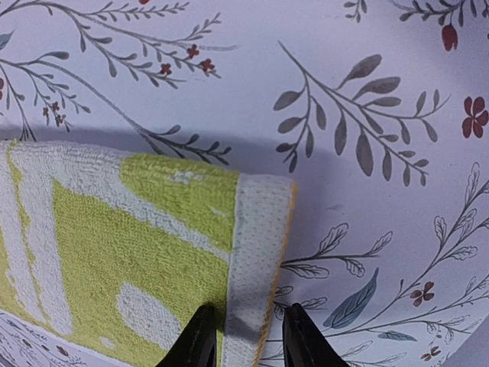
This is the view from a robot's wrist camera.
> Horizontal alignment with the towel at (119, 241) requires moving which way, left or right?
left
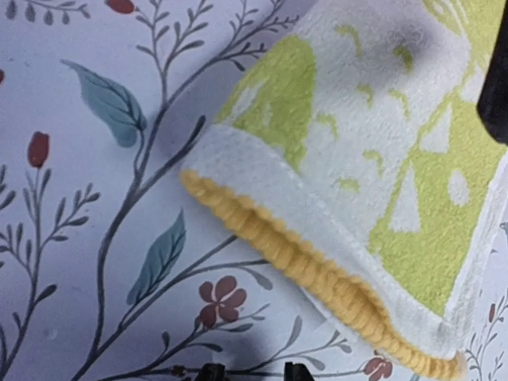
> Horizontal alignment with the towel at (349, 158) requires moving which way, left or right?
right
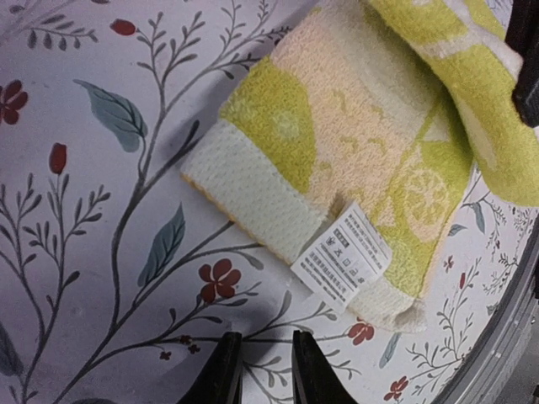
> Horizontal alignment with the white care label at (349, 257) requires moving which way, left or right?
right
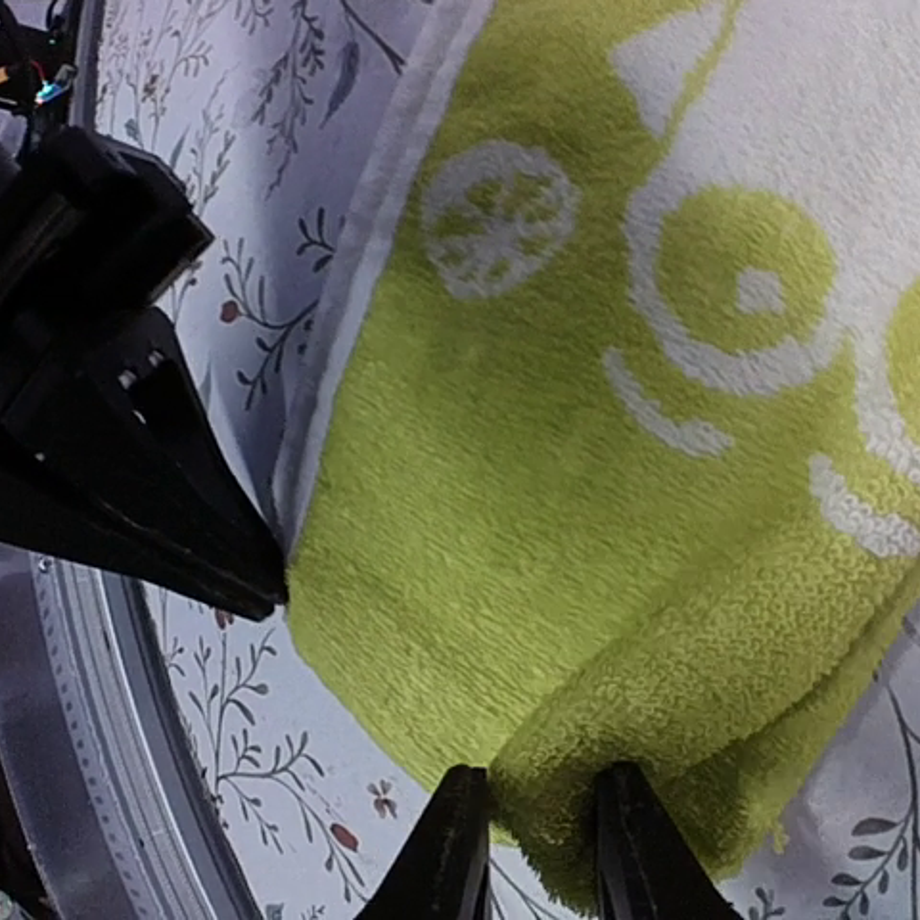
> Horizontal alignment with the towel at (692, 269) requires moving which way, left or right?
right
